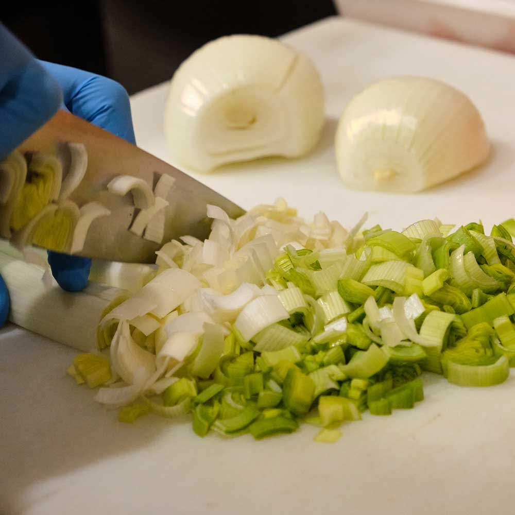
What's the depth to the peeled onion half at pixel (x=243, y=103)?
Looking through the camera, the peeled onion half at pixel (x=243, y=103) is about 57.5 centimetres away.
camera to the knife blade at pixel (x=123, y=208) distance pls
In this image, the depth of the knife blade at pixel (x=123, y=208) is roughly 44.8 centimetres.
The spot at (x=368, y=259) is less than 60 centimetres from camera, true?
yes
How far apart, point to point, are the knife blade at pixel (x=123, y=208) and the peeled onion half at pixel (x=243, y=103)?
The real-world distance between the knife blade at pixel (x=123, y=208) and the peeled onion half at pixel (x=243, y=103) is approximately 14.8 centimetres.
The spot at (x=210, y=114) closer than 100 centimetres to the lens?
yes
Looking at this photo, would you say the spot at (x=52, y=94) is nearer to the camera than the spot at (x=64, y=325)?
yes
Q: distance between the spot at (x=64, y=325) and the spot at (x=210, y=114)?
The spot at (x=64, y=325) and the spot at (x=210, y=114) are 16.6 centimetres apart.
